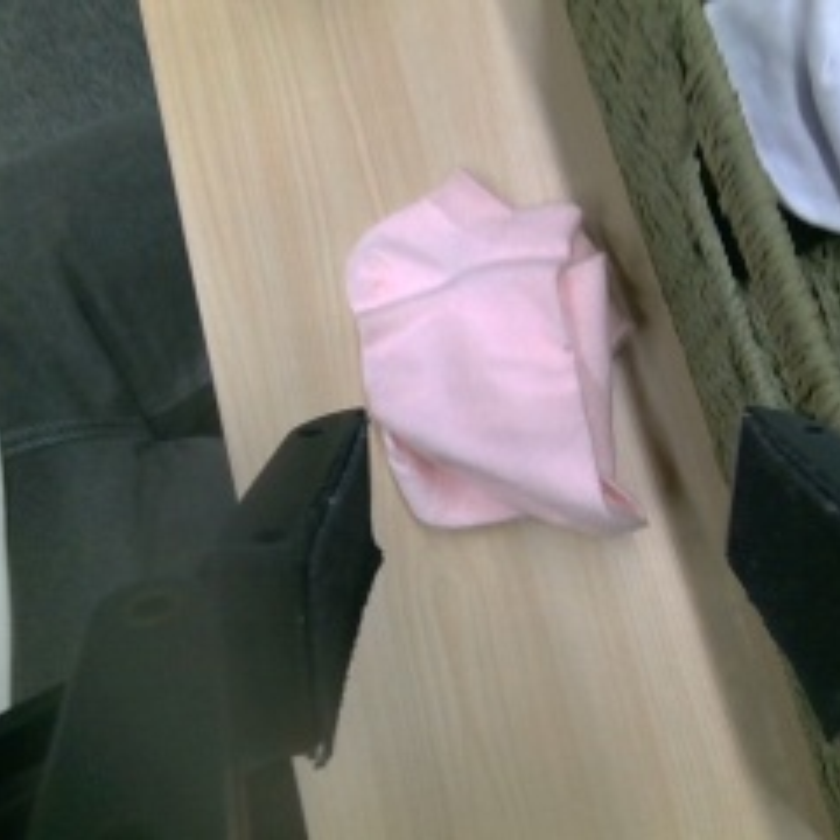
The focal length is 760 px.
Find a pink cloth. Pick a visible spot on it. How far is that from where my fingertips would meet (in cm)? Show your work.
Where the fingertips would meet: pixel (545, 463), depth ≈ 11.2 cm
Pink cloth: pixel (488, 320), depth ≈ 28.0 cm
Forward = object depth − fingertip depth = 28.0 − 11.2 = 16.8 cm
Right of the fingertips ≈ -0.8 cm
Down from the fingertips ≈ -4.3 cm
Total distance = √(forward² + right² + down²) = √(16.8² + (-0.8)² + (-4.3)²) = 17.4 cm
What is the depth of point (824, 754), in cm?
24.8
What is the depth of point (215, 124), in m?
0.328
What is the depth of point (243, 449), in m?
0.309
